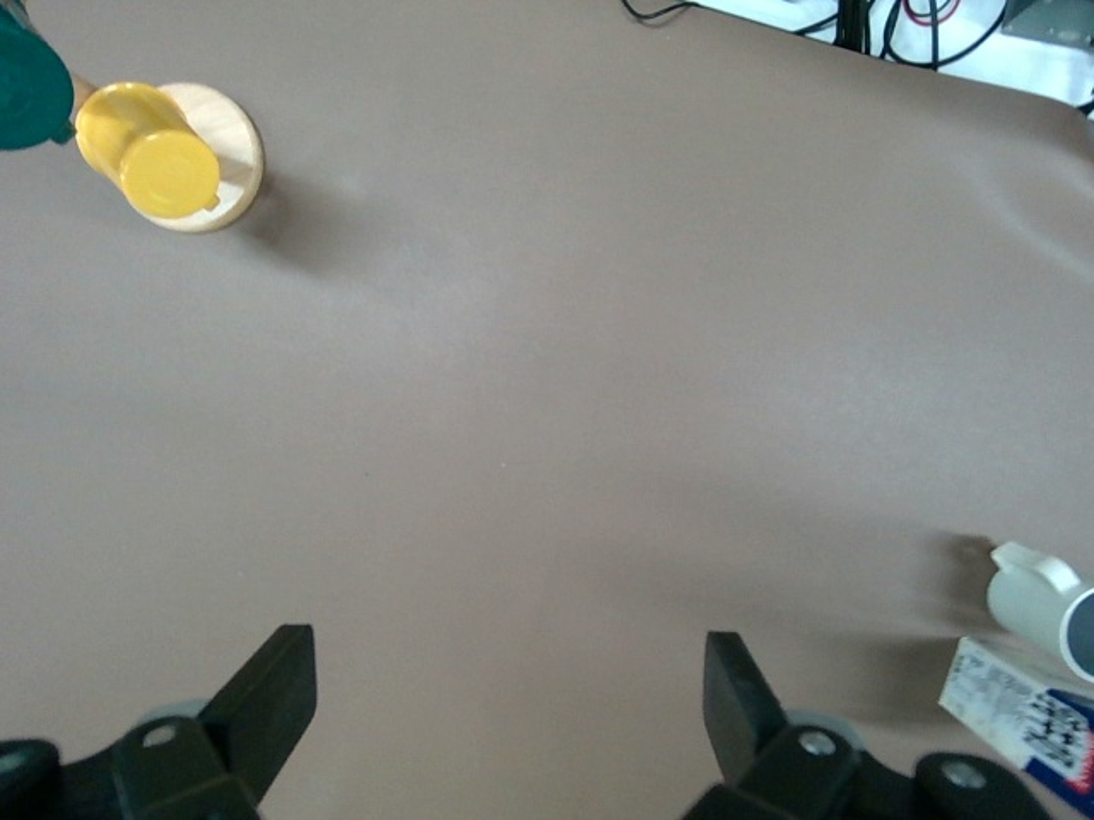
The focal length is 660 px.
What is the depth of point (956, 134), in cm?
60.0
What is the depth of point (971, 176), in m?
0.603
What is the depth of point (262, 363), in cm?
61.5
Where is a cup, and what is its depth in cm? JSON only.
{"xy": [134, 137], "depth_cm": 43.8}
